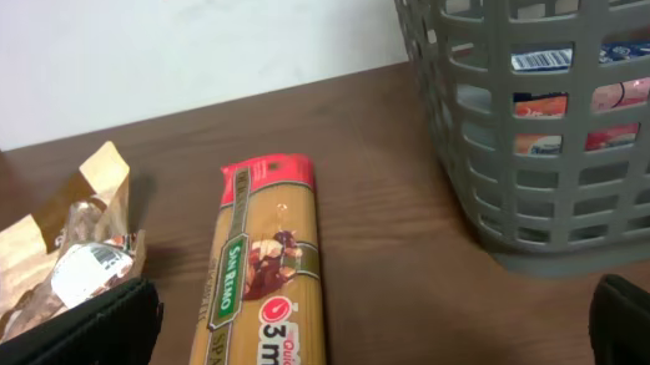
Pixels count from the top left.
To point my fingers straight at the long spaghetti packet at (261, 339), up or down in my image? In the picture, down.
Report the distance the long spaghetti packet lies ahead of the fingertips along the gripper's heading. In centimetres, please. Still 9.2 cm.
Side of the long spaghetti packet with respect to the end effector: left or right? For the long spaghetti packet, it's left.
